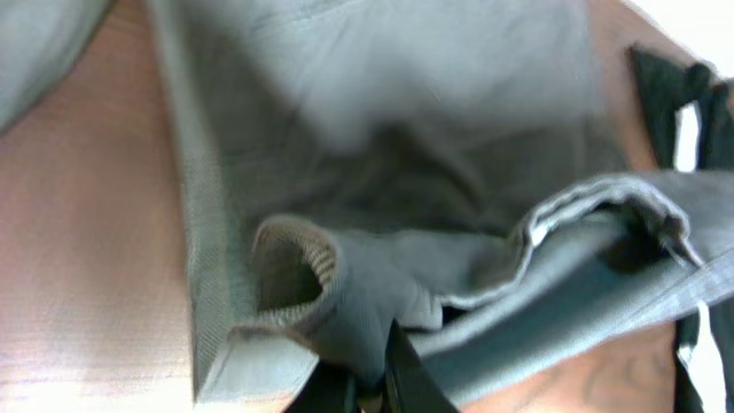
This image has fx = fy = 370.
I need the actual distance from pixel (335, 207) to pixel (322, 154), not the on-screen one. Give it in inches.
About 1.6 inches
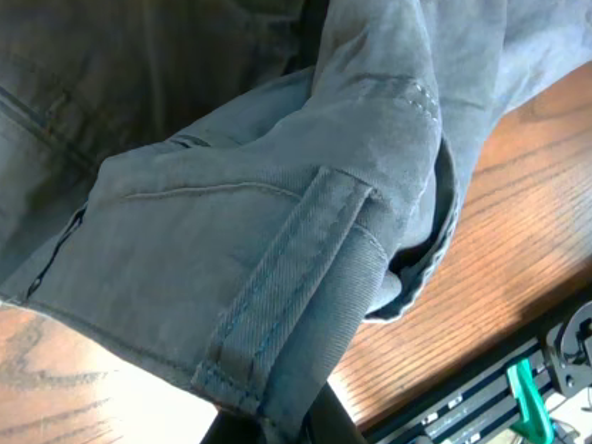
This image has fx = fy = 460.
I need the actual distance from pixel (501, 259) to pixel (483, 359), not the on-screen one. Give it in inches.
About 3.5 inches
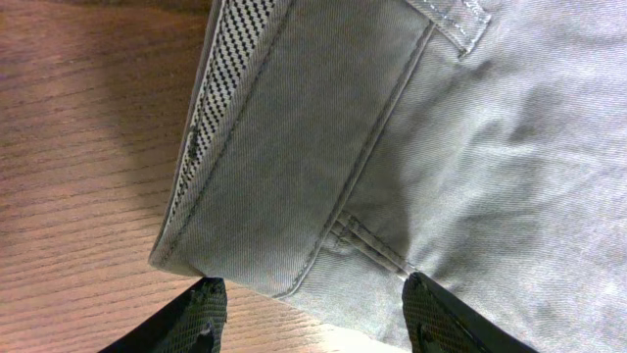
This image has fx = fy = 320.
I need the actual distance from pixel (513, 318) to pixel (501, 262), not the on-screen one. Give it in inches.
About 1.2 inches
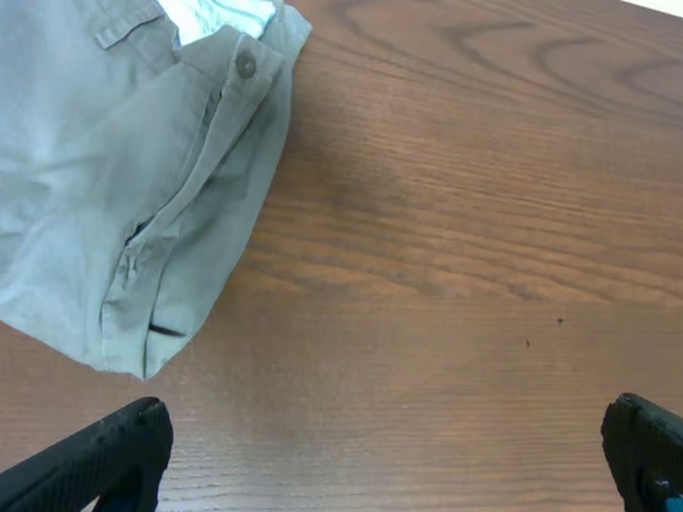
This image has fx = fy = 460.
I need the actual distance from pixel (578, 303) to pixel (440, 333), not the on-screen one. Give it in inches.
About 5.3 inches
